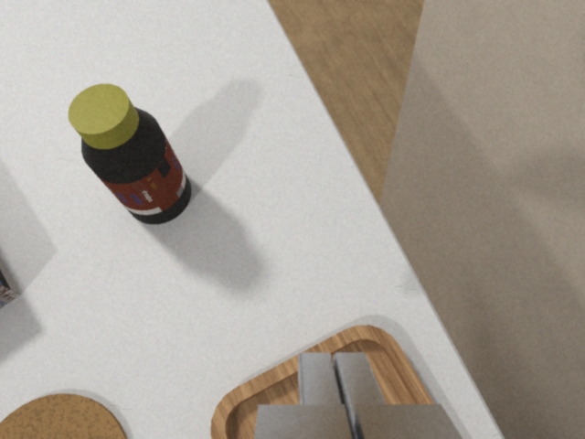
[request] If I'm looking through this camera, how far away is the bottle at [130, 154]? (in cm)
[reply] 24.0 cm
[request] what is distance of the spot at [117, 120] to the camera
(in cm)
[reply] 22.6 cm
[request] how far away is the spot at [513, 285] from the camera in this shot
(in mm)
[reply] 672 mm
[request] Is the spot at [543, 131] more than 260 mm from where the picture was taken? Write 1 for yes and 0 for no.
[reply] 1
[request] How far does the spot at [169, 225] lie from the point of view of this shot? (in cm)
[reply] 30.2 cm
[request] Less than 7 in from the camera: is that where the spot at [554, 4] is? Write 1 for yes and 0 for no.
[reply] 0
